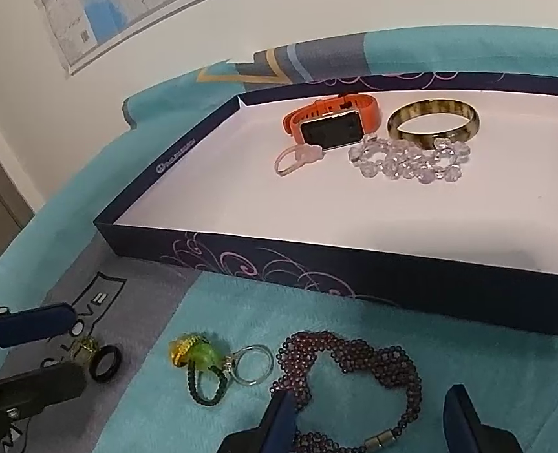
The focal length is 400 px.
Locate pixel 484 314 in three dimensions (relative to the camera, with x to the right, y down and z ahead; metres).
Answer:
(0.072, 0.030, 0.124)

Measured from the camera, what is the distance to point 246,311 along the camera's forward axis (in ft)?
0.601

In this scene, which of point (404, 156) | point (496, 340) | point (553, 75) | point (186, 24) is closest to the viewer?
point (496, 340)

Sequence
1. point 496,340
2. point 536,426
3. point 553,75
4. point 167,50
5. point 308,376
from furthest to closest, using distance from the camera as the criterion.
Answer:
point 167,50 → point 553,75 → point 308,376 → point 496,340 → point 536,426

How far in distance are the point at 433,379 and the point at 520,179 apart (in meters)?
0.124

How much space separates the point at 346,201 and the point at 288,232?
0.120 ft

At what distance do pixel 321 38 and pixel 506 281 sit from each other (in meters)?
0.367

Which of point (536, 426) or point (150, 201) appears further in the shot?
point (150, 201)

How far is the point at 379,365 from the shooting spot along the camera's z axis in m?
0.133

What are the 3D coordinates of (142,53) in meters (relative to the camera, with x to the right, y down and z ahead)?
(-0.224, -0.275, 0.560)

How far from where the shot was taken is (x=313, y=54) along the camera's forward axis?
396 millimetres

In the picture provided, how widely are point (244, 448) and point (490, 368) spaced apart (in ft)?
0.285

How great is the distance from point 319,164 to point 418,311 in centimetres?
13.9

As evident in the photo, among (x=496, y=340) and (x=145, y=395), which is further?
(x=145, y=395)

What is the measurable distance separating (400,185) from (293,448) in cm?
14.7

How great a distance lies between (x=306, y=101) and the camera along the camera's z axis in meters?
0.331

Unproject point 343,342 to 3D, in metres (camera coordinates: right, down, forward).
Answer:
(0.024, 0.045, 0.148)

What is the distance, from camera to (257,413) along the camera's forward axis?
0.139 m

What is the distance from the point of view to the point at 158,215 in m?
0.296

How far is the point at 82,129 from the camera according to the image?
811mm

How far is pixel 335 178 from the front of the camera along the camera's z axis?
24.0 cm

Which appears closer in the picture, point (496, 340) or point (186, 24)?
point (496, 340)

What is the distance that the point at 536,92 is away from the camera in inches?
8.48
